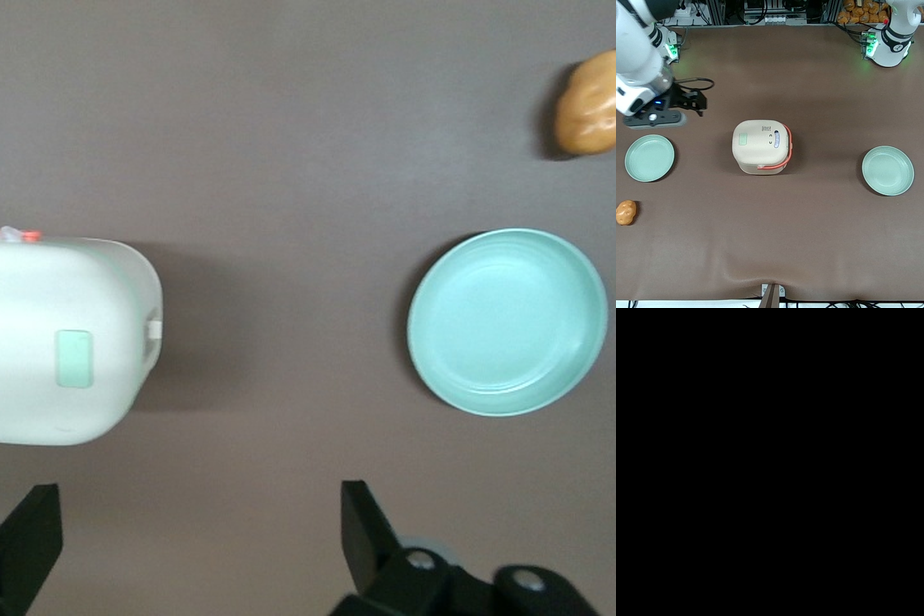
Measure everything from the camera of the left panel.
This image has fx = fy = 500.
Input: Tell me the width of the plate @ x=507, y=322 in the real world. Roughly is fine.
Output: Something like 0.20 meters.
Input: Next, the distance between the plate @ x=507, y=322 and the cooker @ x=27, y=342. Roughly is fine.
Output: It's about 0.47 meters.
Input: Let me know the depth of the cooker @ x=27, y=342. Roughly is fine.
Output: I'd say 0.37 meters.
